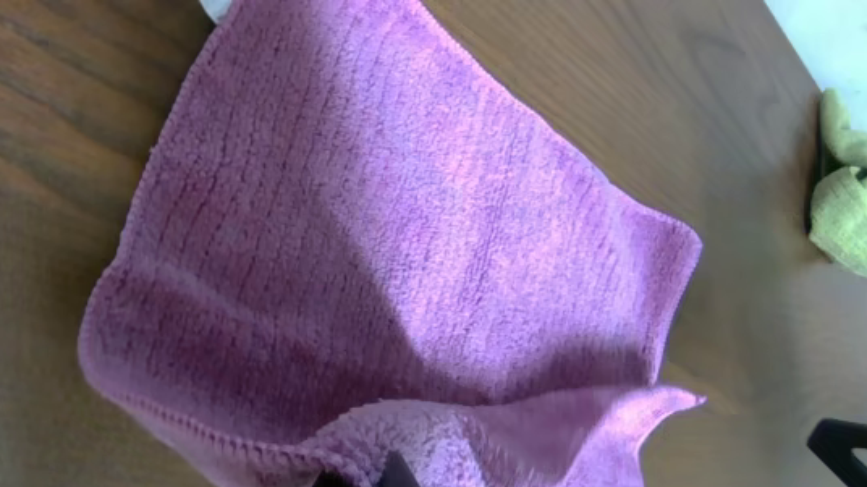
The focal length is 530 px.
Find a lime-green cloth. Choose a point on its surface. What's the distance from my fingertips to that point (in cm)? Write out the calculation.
Where the fingertips would meet: pixel (357, 478), depth ≈ 9.5 cm
Lime-green cloth: pixel (841, 235), depth ≈ 49.5 cm
Forward = object depth − fingertip depth = 49.5 − 9.5 = 40.0 cm
Right of the fingertips ≈ 45.8 cm
Down from the fingertips ≈ -8.8 cm
Distance = √(forward² + right² + down²) = √(40.0² + 45.8² + (-8.8)²) = 61.4 cm
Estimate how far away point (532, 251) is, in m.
0.263
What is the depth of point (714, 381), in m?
0.409
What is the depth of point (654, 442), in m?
0.352
